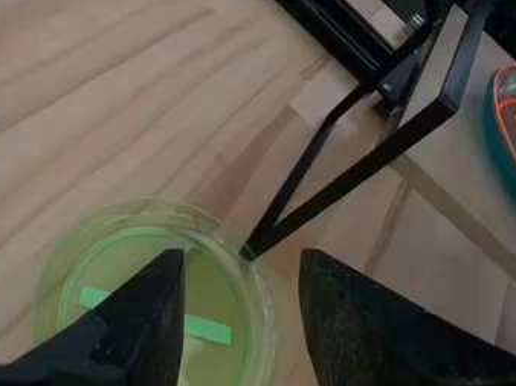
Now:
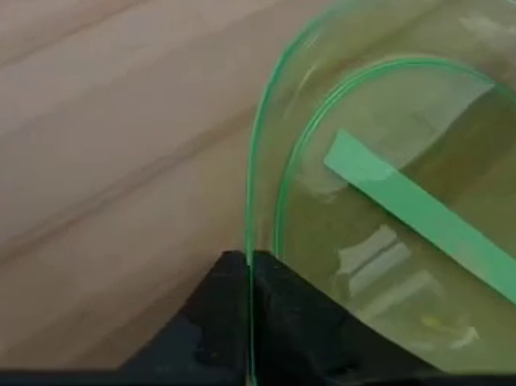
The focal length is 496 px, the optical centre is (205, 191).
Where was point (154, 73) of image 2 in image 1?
[6, 298]
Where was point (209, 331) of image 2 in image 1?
on the gripper
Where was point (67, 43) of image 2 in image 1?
out of view
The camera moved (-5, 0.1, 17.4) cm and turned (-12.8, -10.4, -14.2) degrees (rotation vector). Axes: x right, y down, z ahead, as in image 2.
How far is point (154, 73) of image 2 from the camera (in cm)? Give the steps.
Match in image 1: (6, 298)
Lens distortion: small
Corrected for the turn = (6, 298) rotated by (12.8, 10.4, 14.2) degrees = (100, 146)
Parallax in y = 146 - 73 = 73 px
Pixels from centre = 146 - 191 = -45 px
Depth = (focal length × move down - pixels from centre × move ahead) / parallax = (496 × 0.1 - (-45) × 17.4) / 73 = (49.6 - (-783)) / 73 = 832.6 / 73 = 11.4 cm
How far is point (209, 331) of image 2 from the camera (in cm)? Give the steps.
Match in image 1: it moves with the camera, so can't triangulate
Estimated depth ≈ 6.8 cm
